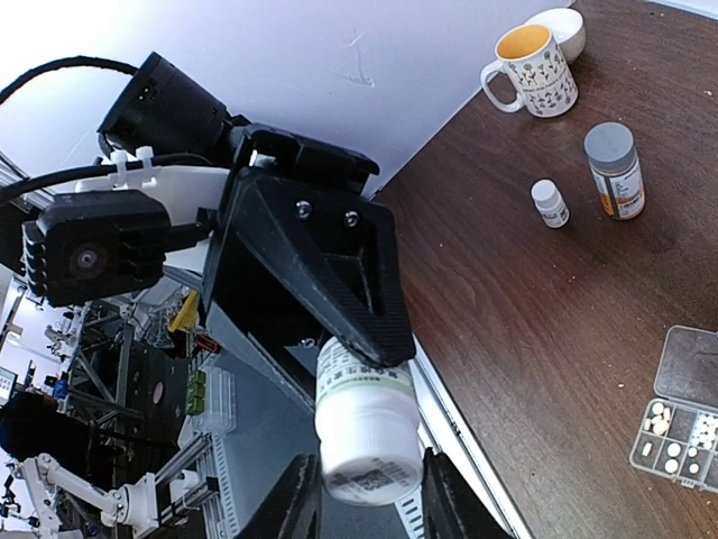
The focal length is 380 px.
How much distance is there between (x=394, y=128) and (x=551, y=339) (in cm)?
48.6

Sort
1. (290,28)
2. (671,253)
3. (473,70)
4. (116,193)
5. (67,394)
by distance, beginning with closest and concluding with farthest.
(116,193)
(671,253)
(290,28)
(473,70)
(67,394)

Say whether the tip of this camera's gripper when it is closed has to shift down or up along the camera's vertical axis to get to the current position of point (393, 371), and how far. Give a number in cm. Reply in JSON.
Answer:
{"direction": "up", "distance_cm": 2.5}

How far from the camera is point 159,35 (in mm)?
454

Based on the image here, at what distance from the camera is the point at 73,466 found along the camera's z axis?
174.4 centimetres

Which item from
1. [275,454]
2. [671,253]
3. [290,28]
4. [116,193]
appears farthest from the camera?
[275,454]

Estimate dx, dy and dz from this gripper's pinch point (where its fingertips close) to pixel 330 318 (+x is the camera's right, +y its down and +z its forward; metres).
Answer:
(-0.011, -0.040, 0.017)

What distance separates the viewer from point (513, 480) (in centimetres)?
32.7

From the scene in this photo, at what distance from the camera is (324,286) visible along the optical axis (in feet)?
0.36

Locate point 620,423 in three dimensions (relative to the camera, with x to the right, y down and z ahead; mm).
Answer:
(242, 149, 282)

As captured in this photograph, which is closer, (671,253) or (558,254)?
(671,253)

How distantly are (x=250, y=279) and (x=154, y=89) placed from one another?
115 mm

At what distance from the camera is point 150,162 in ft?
0.42

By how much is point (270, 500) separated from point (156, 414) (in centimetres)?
342.4

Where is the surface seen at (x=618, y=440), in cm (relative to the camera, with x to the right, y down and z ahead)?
(23.9, 16.4, 27.7)

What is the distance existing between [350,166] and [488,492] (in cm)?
35.6

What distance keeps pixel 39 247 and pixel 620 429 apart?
424mm

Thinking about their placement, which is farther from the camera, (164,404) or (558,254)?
(164,404)

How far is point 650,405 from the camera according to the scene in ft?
0.87

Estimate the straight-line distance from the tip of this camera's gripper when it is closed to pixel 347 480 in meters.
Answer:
0.01

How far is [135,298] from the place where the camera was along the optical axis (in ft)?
2.89

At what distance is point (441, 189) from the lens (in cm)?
58.2

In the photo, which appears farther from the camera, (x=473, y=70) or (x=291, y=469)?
(x=473, y=70)

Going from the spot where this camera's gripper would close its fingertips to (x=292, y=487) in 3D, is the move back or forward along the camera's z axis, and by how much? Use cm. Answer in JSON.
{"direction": "back", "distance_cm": 1.9}

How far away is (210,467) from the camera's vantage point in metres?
0.67

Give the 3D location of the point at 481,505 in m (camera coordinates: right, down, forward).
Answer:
(0.024, 0.049, 0.065)

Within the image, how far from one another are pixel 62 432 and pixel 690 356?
2.99m
